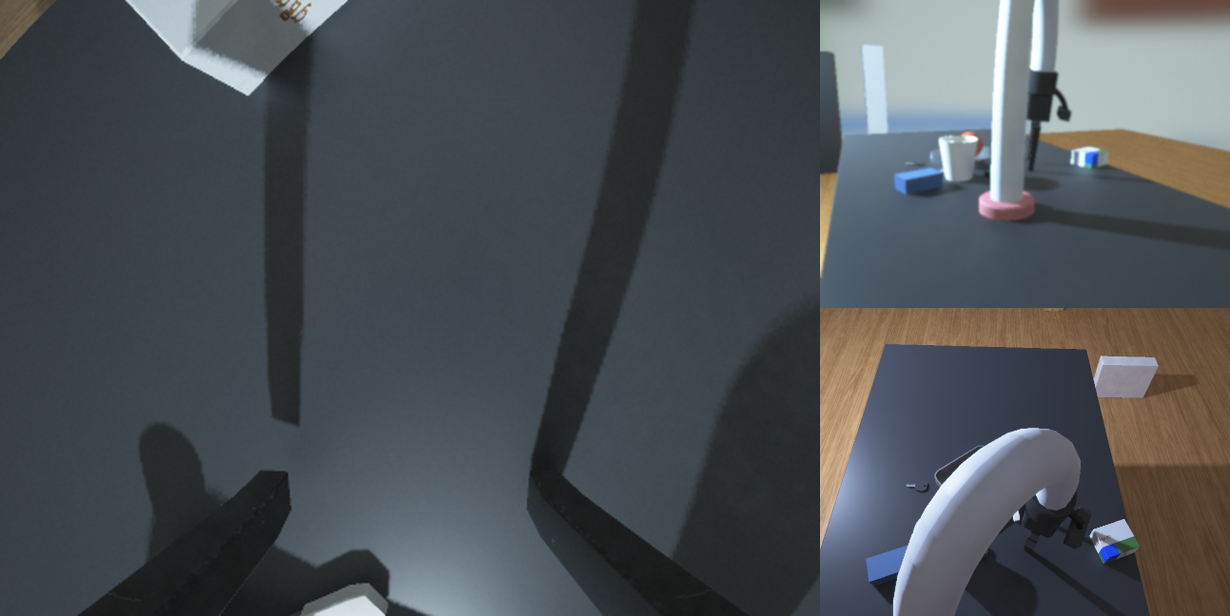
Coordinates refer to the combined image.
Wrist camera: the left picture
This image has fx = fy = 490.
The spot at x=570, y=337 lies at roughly 11.8 centimetres from the camera.
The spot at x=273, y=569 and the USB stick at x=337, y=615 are 2.6 centimetres apart.
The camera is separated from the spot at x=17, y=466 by 15.2 centimetres.
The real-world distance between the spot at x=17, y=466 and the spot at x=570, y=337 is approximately 21.9 centimetres.
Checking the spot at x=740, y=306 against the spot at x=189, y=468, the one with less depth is the spot at x=740, y=306.
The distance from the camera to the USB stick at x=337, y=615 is 13.2 centimetres.
